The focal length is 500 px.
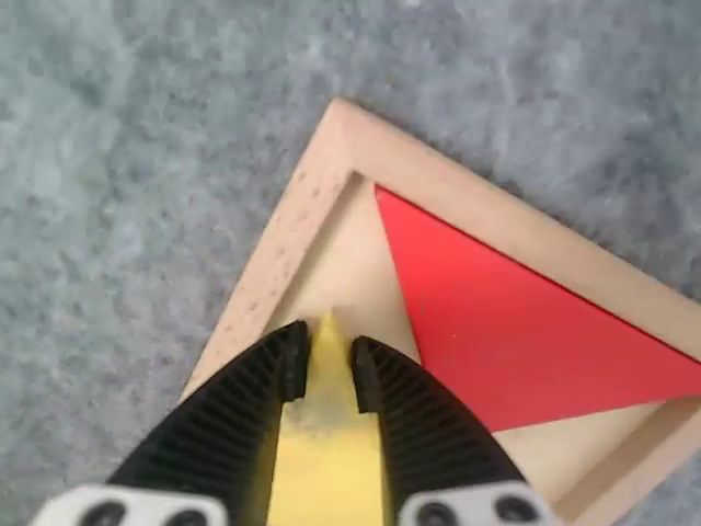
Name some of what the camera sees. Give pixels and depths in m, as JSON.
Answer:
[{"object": "red triangle", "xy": [515, 330], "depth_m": 0.126}, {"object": "tray", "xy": [286, 261], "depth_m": 0.120}]

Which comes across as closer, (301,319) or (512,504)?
(512,504)

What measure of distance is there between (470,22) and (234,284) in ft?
0.263

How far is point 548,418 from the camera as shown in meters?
0.136

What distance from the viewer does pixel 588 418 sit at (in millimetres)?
143

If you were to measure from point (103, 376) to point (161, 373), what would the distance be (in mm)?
17

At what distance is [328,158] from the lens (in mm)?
109

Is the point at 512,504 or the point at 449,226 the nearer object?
the point at 512,504

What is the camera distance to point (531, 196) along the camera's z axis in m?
0.115

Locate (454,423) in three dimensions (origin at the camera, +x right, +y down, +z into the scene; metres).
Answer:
(0.021, 0.031, 0.094)

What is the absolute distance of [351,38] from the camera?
4.01 inches

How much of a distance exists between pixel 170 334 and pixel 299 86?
0.242ft

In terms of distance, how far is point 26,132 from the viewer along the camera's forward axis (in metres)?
0.112

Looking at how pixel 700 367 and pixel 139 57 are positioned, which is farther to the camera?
pixel 700 367

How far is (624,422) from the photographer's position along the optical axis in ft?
0.466

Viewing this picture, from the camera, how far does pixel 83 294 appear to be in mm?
129

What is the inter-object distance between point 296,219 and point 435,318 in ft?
0.143

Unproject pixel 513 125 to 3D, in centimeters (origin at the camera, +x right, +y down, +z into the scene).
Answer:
(3.6, -2.8, 10.8)
